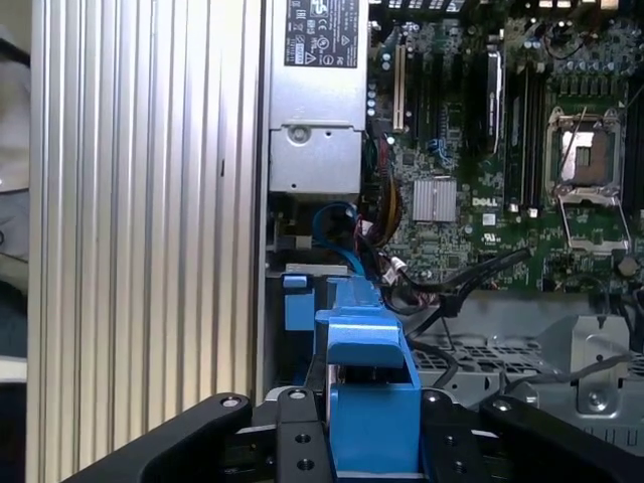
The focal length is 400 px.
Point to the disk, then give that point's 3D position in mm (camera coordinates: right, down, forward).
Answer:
(367, 401), at (12, 40, 102)

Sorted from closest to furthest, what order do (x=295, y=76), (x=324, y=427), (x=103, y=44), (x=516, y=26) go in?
(x=324, y=427) < (x=295, y=76) < (x=516, y=26) < (x=103, y=44)

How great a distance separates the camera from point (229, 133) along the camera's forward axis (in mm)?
439

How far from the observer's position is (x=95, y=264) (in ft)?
1.460

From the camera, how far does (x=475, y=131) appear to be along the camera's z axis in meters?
0.362

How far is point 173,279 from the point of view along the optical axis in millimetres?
441

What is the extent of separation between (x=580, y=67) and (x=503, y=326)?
27.8 centimetres

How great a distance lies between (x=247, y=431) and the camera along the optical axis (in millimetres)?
102

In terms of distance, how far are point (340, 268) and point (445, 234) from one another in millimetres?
176

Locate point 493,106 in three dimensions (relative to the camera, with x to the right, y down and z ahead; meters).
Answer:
(0.146, -0.120, 0.338)

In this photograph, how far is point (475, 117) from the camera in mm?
367

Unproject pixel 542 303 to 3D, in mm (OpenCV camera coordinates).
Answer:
(240, 63, 430)

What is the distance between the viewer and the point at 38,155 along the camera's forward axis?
17.29 inches

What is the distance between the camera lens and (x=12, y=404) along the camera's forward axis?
562 mm

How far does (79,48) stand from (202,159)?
18.4 centimetres

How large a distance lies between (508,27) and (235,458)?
0.464m

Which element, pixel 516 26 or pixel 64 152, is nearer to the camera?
pixel 516 26

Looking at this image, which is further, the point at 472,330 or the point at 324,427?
the point at 472,330
